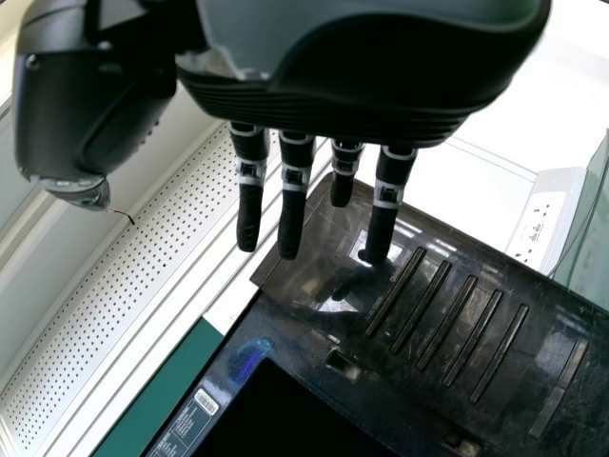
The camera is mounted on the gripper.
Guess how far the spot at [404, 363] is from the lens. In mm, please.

178 mm.

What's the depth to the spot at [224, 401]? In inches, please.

8.4 in.

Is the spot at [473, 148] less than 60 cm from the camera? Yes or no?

No.

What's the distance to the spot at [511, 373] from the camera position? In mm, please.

156 mm.

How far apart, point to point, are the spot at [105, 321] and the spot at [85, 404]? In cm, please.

21.0 cm.

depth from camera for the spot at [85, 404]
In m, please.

0.604 m.

